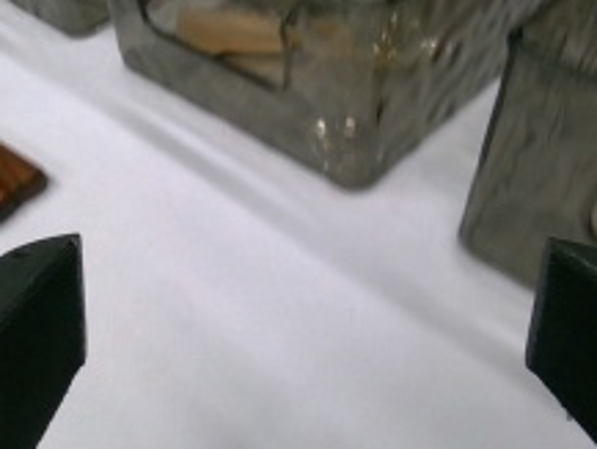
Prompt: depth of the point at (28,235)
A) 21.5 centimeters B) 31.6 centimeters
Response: A

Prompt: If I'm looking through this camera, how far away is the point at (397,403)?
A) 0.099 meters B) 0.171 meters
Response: B

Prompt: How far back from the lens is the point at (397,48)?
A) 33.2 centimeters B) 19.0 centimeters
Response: B

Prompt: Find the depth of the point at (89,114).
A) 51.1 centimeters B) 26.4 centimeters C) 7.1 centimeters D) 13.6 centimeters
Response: B

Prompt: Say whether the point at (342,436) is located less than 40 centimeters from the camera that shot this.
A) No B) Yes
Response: B

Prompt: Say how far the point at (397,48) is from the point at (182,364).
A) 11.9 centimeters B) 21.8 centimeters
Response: A

